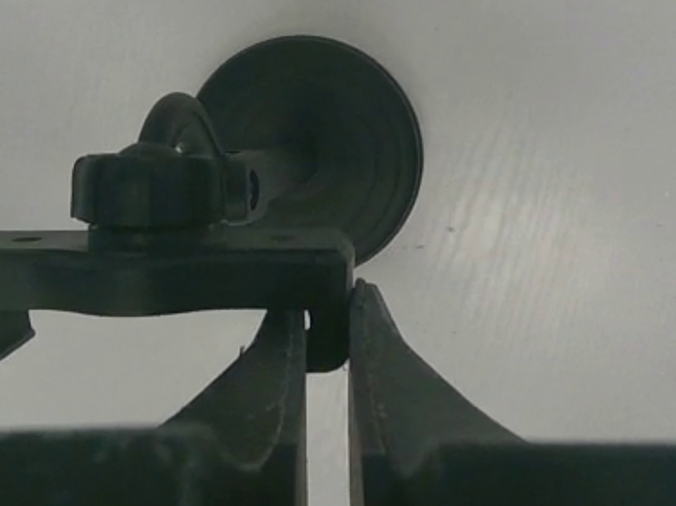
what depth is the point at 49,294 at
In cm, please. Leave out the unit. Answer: 12.6
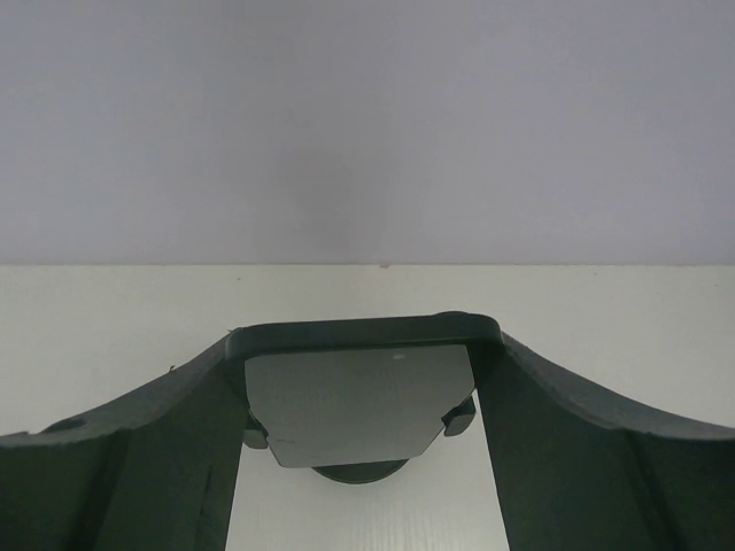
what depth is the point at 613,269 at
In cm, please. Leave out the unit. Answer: 45.6
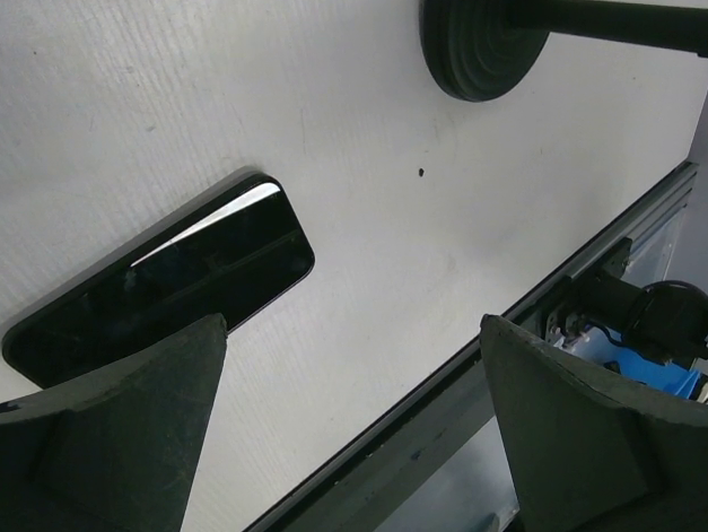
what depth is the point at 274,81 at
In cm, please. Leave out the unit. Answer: 21.7
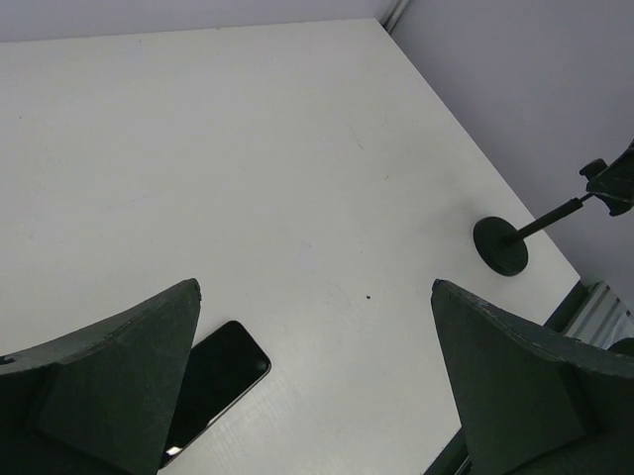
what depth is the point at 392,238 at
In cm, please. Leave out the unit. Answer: 58.7
